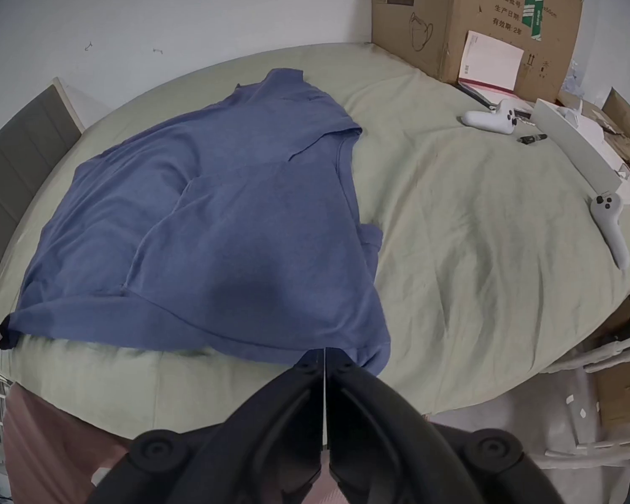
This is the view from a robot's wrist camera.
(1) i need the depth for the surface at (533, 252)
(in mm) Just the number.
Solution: 180
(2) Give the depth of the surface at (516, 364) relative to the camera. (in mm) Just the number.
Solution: 132
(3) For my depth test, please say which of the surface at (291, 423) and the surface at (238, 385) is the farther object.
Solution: surface at (238, 385)
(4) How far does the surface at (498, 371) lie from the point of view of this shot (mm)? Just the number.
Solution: 133
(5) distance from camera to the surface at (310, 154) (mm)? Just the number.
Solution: 269
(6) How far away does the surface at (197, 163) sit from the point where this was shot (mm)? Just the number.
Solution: 279
